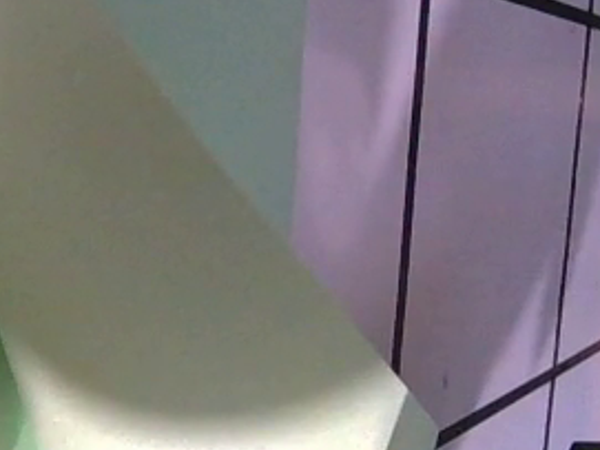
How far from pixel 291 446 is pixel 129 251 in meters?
0.03

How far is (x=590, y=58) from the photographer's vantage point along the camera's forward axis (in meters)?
0.26

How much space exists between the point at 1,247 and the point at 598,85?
22.4cm

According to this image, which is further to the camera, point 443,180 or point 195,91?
point 443,180

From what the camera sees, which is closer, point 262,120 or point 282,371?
point 282,371

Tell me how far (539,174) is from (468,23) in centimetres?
6.1

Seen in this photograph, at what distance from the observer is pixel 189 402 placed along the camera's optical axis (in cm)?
8.6

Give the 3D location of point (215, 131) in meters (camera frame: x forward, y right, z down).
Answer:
(0.124, -0.012, -0.013)

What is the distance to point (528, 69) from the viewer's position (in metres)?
0.22

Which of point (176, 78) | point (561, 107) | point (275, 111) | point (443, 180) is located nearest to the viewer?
point (176, 78)

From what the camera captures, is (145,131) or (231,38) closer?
(145,131)

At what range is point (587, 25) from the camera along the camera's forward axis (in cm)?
25.2

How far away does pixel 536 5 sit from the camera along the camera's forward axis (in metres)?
0.22

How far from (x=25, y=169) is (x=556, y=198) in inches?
7.72

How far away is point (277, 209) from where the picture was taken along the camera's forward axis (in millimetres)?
139

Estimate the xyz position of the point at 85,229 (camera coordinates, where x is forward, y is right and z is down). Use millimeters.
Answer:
(80, -20, 0)

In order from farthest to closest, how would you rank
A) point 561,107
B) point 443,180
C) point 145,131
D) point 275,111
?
point 561,107 > point 443,180 > point 275,111 > point 145,131

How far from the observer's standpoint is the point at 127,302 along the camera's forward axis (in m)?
0.08

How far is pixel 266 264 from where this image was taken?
0.280ft

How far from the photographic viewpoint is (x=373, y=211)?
165 millimetres

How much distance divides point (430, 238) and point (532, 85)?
0.196 feet

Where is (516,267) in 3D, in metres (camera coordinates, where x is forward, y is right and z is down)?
(0.231, 0.053, 0.010)
